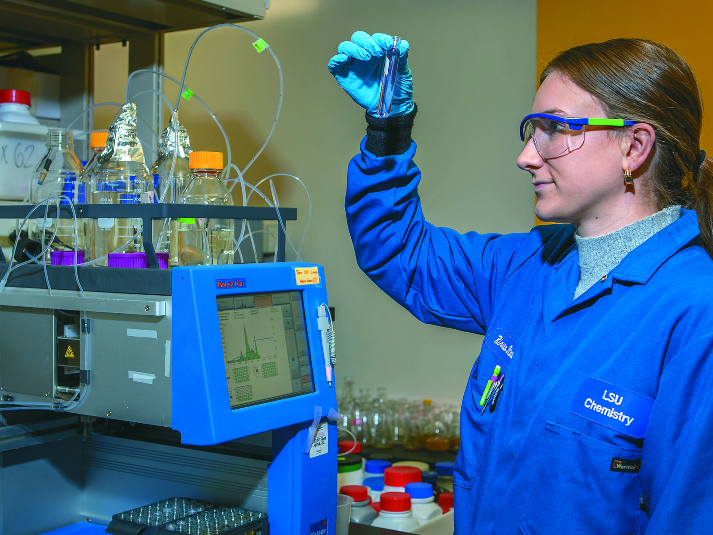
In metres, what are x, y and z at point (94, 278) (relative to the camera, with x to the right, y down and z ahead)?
(-0.46, 0.02, 1.32)

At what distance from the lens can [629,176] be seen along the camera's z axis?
3.72 feet

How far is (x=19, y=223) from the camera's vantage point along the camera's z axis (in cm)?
161

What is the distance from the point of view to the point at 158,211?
121cm

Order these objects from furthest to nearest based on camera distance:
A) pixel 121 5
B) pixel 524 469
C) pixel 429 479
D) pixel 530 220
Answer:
1. pixel 530 220
2. pixel 429 479
3. pixel 121 5
4. pixel 524 469

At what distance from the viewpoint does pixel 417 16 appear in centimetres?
331

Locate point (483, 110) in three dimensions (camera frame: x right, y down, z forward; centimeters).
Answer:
(54, -67, 314)

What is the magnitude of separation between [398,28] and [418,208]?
2247 millimetres

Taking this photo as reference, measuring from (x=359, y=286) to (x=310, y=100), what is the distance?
0.95 m

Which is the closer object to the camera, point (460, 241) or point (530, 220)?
point (460, 241)

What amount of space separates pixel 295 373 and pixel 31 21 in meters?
1.24

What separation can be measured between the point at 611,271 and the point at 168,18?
131 centimetres

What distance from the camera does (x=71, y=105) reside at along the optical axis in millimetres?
2117

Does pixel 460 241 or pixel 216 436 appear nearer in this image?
pixel 216 436

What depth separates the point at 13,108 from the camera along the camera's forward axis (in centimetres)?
179

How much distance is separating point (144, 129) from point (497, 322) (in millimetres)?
1243

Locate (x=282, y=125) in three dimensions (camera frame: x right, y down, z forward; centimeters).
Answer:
(-38, -72, 379)

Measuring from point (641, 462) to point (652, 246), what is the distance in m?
0.32

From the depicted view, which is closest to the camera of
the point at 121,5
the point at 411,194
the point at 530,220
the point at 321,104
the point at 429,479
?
the point at 411,194

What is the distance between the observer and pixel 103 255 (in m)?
1.48

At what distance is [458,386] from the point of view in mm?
3253

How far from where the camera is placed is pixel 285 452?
4.35 feet

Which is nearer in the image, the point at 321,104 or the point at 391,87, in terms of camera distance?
the point at 391,87
